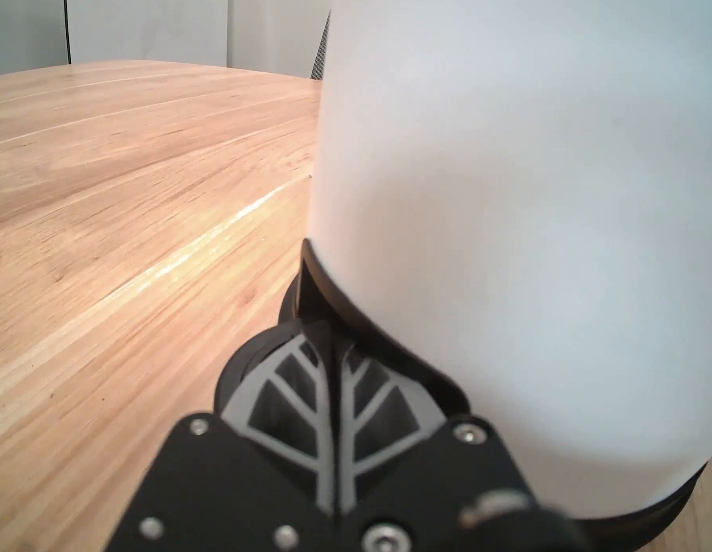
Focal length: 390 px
- distance camera to the black pedal at (319, 284): 10.3 cm
- the point at (124, 31) farther than the point at (61, 130) by: 139.6 cm
- the point at (34, 343) depth estimate: 12.3 cm
- viewer distance to the point at (393, 217): 7.9 cm
- the black pedal at (319, 284) / the point at (330, 279) distance: 0.4 cm
- camera depth of the point at (330, 279): 10.0 cm
- the point at (24, 519) depth (from camera): 7.7 cm
